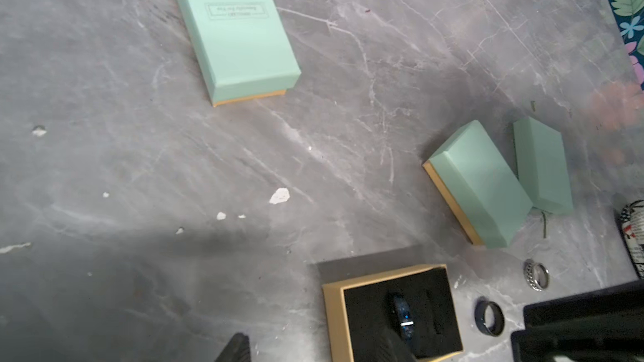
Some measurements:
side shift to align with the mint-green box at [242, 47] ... left by 4.2 cm
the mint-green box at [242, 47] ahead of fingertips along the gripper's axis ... 10.6 cm
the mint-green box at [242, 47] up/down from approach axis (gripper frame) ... up by 8.2 cm
